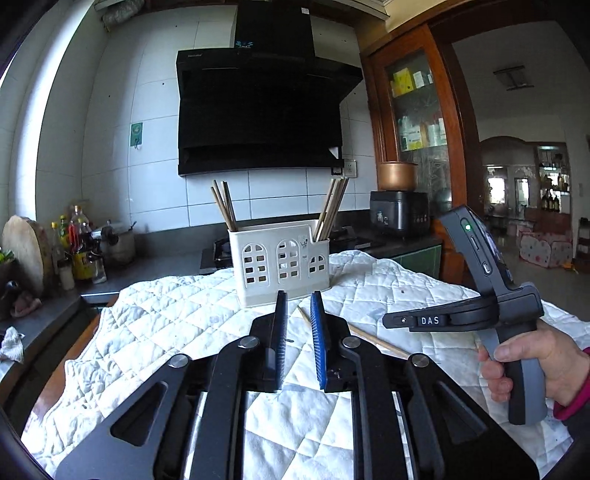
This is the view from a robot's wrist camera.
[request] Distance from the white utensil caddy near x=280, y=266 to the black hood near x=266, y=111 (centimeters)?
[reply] It comes to 95.4 centimetres.
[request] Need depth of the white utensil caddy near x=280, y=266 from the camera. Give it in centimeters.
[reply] Roughly 42.3 centimetres from the viewpoint.
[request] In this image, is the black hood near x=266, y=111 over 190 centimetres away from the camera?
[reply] nope
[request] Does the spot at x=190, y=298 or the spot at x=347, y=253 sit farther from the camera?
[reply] the spot at x=347, y=253
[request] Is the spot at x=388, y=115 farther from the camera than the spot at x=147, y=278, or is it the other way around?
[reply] The spot at x=388, y=115, I'd say.
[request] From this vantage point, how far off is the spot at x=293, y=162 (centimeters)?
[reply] About 116.6 centimetres.
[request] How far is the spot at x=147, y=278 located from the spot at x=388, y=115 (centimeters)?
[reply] 159.3 centimetres
